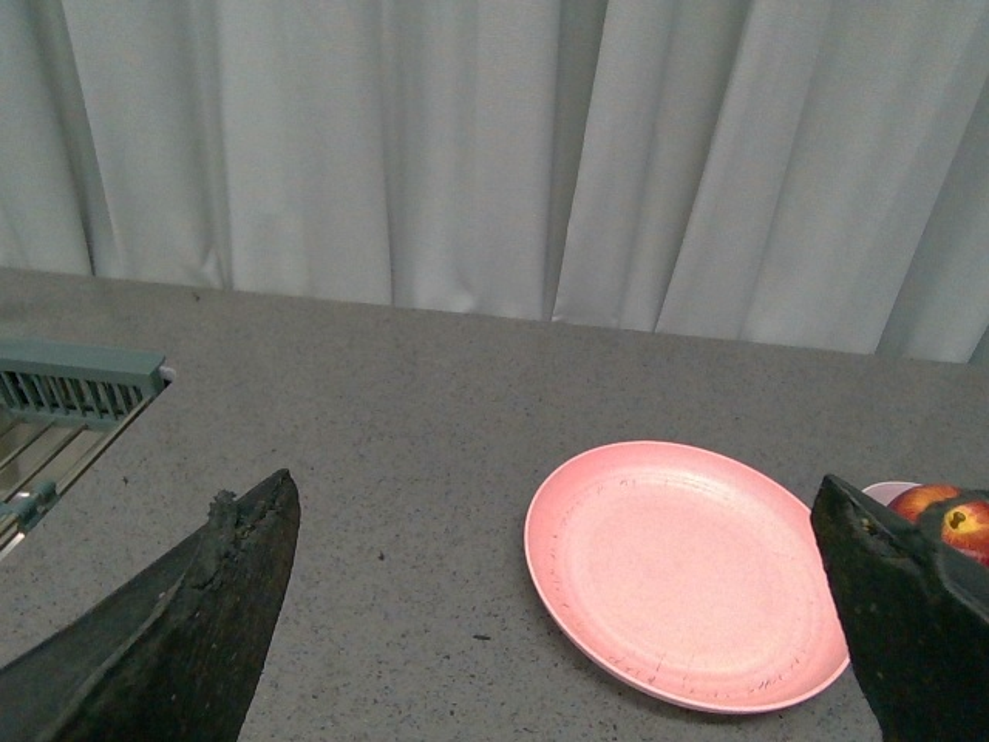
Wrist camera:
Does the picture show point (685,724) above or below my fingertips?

below

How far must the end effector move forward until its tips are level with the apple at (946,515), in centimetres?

23.1

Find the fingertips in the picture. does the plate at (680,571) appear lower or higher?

lower

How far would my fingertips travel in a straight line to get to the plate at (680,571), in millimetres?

376

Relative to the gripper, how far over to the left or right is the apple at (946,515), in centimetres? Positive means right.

29.5

